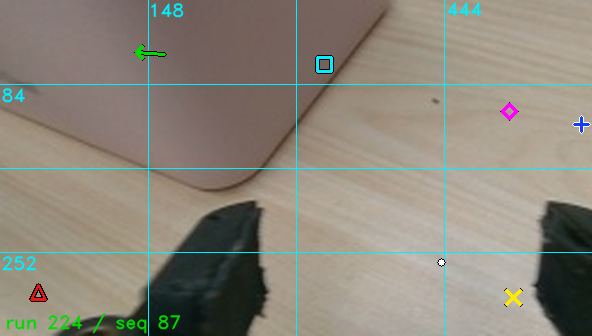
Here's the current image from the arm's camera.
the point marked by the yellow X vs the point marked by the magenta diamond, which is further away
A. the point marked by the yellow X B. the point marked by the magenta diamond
B
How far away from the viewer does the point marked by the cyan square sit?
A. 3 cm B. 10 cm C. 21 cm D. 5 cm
C
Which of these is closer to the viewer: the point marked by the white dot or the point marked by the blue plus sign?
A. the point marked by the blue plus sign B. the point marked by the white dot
B
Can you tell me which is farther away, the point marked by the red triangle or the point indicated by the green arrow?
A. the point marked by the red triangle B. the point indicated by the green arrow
A
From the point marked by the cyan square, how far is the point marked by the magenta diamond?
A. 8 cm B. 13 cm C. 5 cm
A
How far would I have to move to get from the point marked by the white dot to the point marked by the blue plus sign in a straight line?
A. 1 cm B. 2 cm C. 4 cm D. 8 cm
D
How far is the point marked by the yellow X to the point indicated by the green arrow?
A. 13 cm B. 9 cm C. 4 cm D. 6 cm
A
